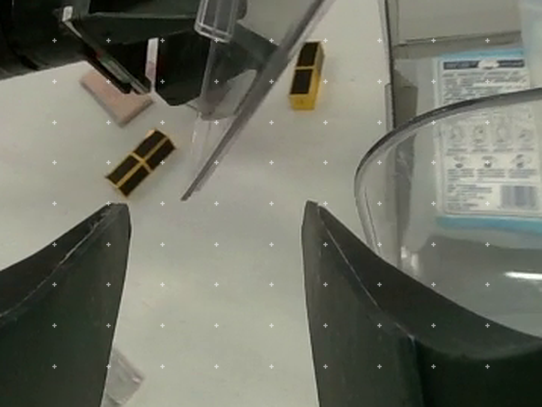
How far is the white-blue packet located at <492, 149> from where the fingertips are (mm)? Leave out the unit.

242

